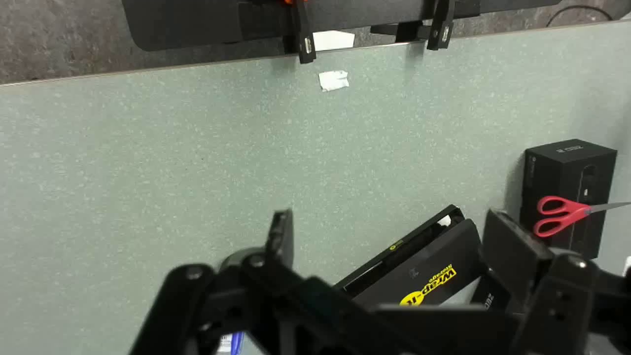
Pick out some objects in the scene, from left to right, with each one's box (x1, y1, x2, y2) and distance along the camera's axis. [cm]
1. white paper scrap: [318, 71, 350, 92]; 51.4 cm
2. black camera box: [520, 139, 617, 258]; 58.1 cm
3. red scissors: [533, 196, 631, 238]; 60.4 cm

